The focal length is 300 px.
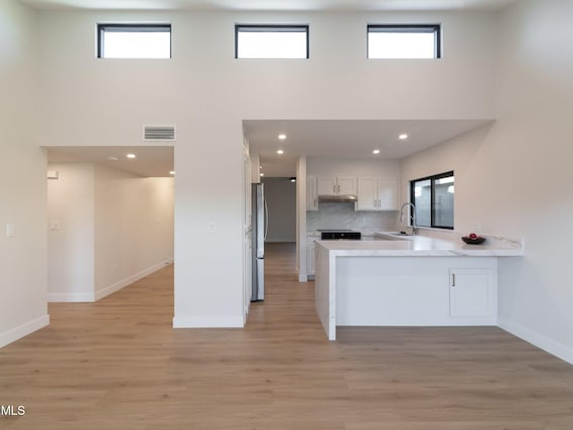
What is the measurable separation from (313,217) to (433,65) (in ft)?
11.9

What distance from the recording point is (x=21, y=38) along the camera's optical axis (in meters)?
3.09

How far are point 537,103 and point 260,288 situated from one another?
12.8 ft

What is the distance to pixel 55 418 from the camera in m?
1.85

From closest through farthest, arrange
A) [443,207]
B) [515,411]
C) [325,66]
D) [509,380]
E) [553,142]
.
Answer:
1. [515,411]
2. [509,380]
3. [553,142]
4. [325,66]
5. [443,207]

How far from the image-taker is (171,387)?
220cm

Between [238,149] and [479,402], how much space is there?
10.0 feet

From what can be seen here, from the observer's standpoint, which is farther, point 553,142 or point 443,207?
point 443,207

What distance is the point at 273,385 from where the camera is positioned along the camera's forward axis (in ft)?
7.37

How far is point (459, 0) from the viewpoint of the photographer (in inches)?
129

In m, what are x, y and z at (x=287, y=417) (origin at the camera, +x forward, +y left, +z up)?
(1.90, 0.00, -1.29)

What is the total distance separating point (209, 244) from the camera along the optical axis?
11.1ft

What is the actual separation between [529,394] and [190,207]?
335 cm

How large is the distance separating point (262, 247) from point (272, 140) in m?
1.61

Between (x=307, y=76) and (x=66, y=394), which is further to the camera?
(x=307, y=76)

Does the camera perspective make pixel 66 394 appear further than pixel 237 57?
No

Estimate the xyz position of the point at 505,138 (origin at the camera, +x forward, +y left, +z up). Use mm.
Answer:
(3407, -2423, 852)

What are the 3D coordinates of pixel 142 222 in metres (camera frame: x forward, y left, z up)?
(6.05, 3.00, -0.15)

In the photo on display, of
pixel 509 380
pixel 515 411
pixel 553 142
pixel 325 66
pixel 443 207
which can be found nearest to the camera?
pixel 515 411

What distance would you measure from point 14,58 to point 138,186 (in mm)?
3014

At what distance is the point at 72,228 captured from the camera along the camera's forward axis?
14.3ft

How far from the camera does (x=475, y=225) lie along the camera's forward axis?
3.93m

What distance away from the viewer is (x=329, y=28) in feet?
11.3
